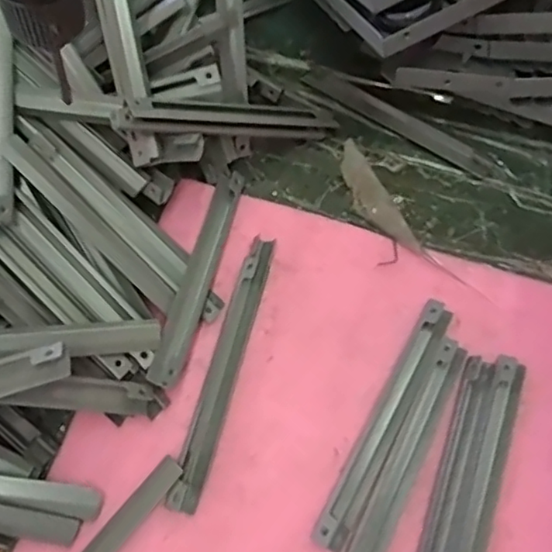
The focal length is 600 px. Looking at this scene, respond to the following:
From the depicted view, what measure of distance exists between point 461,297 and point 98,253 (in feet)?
0.71

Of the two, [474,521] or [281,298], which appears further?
[281,298]

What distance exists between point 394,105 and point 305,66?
0.07m

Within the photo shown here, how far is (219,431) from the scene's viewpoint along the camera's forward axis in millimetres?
348

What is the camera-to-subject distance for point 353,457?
0.34 meters

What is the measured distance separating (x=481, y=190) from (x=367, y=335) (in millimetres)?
128

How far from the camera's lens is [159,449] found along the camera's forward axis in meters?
0.35

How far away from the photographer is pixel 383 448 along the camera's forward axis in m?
0.35

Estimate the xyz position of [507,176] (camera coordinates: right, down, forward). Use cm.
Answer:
(15.4, -6.7, 40.1)

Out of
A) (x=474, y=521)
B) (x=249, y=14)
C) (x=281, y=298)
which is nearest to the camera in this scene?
(x=474, y=521)

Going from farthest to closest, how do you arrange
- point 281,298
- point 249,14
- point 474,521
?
point 249,14 → point 281,298 → point 474,521

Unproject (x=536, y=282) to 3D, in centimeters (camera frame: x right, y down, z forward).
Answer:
(15.8, 0.3, 36.9)

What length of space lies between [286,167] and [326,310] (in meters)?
0.11

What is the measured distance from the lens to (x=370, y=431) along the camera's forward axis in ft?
1.14

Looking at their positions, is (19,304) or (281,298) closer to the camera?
(19,304)

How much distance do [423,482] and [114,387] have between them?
176 mm

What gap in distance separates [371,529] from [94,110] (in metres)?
0.28

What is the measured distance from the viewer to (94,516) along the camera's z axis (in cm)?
33.1

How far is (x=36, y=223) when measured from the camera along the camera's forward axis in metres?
0.34

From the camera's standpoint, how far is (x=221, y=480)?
0.34m

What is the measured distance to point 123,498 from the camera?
1.110 feet

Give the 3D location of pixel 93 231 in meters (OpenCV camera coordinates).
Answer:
(-0.105, -0.026, 0.344)

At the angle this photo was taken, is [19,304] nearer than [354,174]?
Yes
